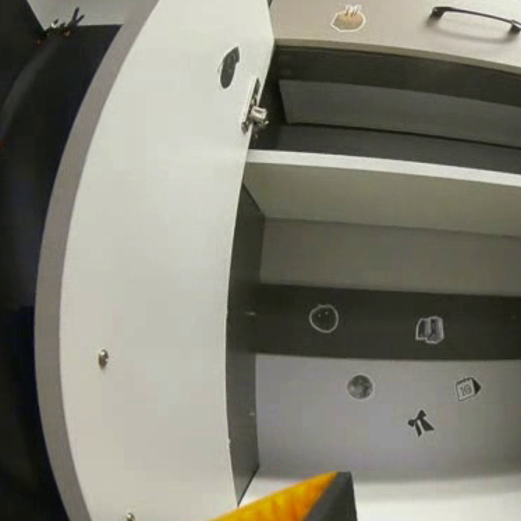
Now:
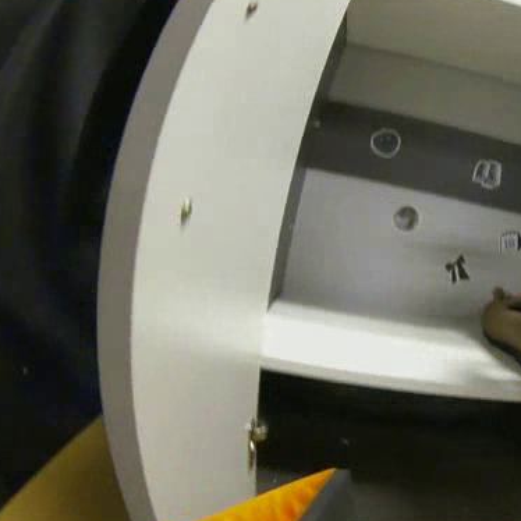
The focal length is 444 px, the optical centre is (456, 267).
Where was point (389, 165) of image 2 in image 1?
[332, 339]
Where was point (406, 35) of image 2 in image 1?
[313, 209]
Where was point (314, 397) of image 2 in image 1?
out of view
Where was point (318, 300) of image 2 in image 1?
[295, 472]
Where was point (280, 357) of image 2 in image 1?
out of view
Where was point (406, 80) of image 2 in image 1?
[328, 247]
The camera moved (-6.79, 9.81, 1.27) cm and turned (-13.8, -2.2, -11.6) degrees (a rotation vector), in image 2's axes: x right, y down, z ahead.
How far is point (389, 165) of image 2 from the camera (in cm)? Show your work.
Same point in image 1: (332, 339)
Lens distortion: too large to triangulate
Depth ≈ 64.5 cm
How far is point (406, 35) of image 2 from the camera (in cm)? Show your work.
Same point in image 1: (313, 209)
Lens distortion: too large to triangulate
Depth ≈ 52.6 cm
